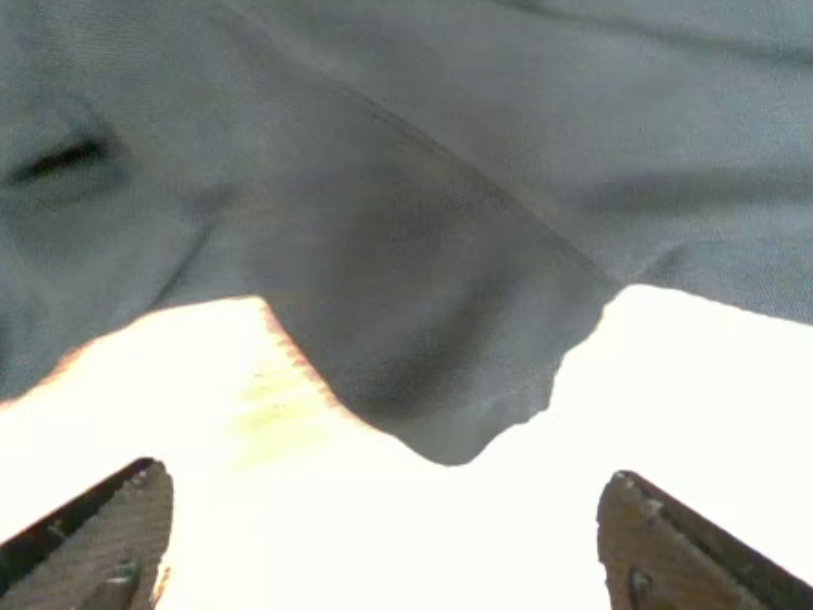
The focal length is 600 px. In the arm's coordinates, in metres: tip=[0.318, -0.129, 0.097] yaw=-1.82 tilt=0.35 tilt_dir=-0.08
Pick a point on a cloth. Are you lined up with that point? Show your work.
Cloth: pixel (421, 140)
Spot straight below the gripper: (405, 349)
Gap right in the picture ≈ 0.004 m
Gap up in the picture ≈ 0.067 m
Picture right, in the arm's axes = (cos(yaw), sin(yaw)) = (cos(-1.82), sin(-1.82)) = (-0.247, -0.969)
Picture up, in the arm's axes = (-sin(yaw), cos(yaw)) = (0.969, -0.247)
Move = gap right × picture right + gap up × picture up = 0.004 × (-0.247, -0.969) + 0.067 × (0.969, -0.247) = (0.064, -0.020) m
Goal = tip + move = (0.318, -0.129) + (0.064, -0.020) = (0.382, -0.149) m
Length of the move = √(0.064² + (-0.020)²) = 0.067 m
Lined up (within 0.02 m)? 0.067 ≥ 0.02, so no
